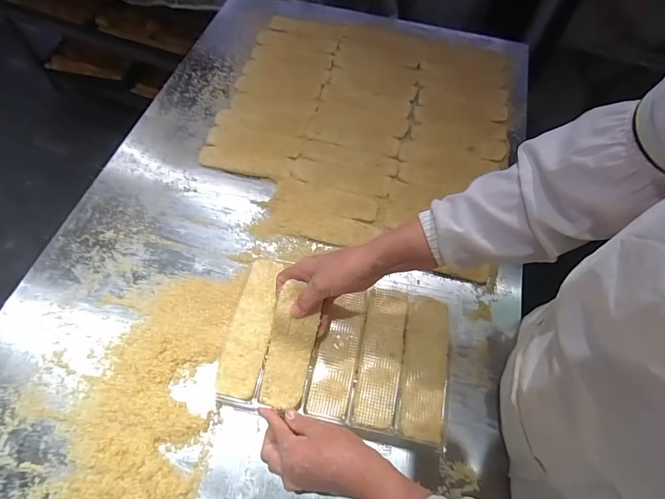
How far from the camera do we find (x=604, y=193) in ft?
1.029

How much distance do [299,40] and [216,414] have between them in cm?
84.0

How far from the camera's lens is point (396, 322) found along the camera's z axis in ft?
1.731

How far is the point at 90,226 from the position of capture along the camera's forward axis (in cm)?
65.8

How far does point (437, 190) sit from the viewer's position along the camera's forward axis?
2.283ft

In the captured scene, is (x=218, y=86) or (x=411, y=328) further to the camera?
(x=218, y=86)

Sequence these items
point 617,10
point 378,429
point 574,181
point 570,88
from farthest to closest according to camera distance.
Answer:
1. point 617,10
2. point 570,88
3. point 378,429
4. point 574,181

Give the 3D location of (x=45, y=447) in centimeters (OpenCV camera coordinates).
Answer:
(-38.2, 26.3, 49.2)

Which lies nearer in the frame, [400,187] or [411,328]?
[411,328]

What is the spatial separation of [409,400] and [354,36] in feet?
2.785

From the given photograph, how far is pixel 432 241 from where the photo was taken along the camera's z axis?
410 millimetres

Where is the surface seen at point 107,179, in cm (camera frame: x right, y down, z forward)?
(-43.1, -13.4, 70.7)

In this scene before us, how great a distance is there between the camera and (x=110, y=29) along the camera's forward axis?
1.493 meters

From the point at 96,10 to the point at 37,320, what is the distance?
1428 millimetres

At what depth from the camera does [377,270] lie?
1.429 ft

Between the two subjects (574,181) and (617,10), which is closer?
(574,181)

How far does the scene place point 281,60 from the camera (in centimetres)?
87.7

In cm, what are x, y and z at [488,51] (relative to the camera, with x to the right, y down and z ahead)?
(37.7, -47.9, 89.4)

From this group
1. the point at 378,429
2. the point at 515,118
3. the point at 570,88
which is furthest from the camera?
the point at 570,88

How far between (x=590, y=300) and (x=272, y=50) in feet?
2.891

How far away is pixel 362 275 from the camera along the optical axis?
0.436 meters

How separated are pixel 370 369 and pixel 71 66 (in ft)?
6.692

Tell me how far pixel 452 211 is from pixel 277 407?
1.037 feet
